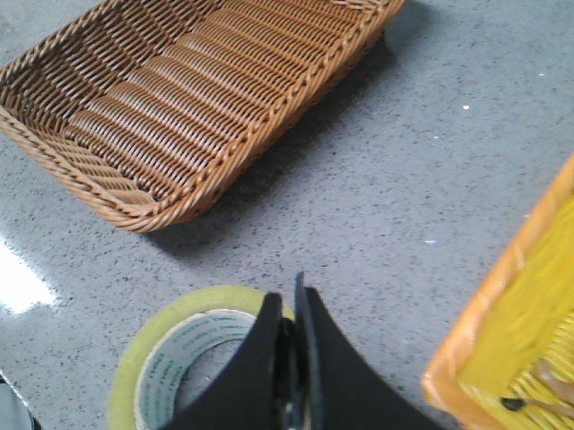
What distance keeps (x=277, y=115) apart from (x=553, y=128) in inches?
8.51

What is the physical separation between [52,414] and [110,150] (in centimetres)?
20.5

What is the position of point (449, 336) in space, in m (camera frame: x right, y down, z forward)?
(0.077, 0.061, 0.206)

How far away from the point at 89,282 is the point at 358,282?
19.5 cm

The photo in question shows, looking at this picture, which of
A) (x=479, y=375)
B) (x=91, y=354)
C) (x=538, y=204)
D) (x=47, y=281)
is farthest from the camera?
(x=47, y=281)

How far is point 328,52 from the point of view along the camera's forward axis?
0.328 metres

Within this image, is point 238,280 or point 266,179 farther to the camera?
point 266,179

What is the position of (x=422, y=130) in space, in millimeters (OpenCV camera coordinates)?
(113, -61, 361)

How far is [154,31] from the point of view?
0.444 metres

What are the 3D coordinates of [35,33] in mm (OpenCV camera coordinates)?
(-289, -199, 517)

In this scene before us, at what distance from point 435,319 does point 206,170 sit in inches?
6.74

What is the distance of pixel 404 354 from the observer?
0.268 m

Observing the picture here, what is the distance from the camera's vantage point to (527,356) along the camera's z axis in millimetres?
235

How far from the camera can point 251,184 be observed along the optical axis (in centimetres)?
35.4

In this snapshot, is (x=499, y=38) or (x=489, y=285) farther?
(x=499, y=38)

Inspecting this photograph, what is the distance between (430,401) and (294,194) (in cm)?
18.6

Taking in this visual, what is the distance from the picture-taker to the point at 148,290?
0.316 meters

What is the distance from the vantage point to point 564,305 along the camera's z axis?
0.254 meters

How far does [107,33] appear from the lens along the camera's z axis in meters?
0.416

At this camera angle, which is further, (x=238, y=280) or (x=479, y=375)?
(x=238, y=280)

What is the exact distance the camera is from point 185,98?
40.7cm

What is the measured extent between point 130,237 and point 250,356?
28.3cm

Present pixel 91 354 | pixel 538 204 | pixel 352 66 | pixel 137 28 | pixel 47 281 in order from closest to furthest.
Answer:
pixel 538 204, pixel 91 354, pixel 47 281, pixel 352 66, pixel 137 28
